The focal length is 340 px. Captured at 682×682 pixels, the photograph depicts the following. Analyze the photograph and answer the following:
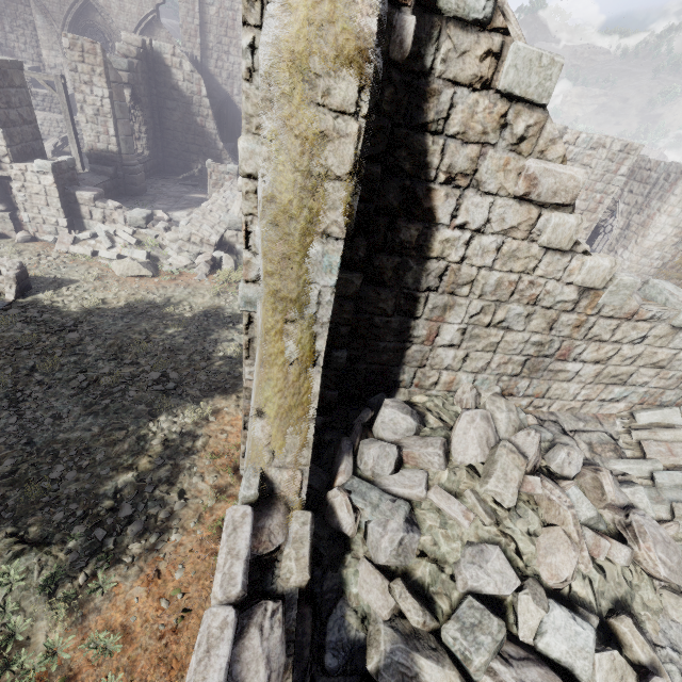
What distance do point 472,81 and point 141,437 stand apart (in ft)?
22.9

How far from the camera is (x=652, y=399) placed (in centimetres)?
603

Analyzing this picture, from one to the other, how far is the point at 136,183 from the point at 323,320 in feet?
55.9

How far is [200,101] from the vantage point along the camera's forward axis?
18.4 metres

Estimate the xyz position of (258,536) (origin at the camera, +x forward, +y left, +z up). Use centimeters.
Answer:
(288, 70, -165)

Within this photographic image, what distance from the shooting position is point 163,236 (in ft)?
41.4

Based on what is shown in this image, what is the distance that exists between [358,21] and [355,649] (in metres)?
4.73

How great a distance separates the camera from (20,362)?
7117 mm

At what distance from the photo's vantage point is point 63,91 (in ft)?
46.0

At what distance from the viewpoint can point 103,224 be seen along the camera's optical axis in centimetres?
1226

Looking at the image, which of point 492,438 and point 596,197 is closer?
point 492,438

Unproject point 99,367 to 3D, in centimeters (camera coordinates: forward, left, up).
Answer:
(738, 522, -56)

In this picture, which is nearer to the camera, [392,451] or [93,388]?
[392,451]

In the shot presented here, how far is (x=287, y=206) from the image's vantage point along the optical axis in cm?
245

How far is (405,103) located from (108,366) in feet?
24.8

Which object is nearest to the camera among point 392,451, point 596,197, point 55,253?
point 392,451

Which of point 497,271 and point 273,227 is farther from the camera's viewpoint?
point 497,271

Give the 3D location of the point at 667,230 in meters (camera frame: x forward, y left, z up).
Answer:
(13.47, -12.90, 4.36)

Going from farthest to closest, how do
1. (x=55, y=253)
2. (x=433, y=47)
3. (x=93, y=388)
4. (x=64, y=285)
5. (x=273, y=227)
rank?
(x=55, y=253) > (x=64, y=285) > (x=93, y=388) > (x=433, y=47) > (x=273, y=227)

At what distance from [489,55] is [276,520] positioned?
4.54m

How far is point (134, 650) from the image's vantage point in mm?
3840

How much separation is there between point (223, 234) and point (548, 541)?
41.8ft

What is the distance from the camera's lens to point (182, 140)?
63.5 ft
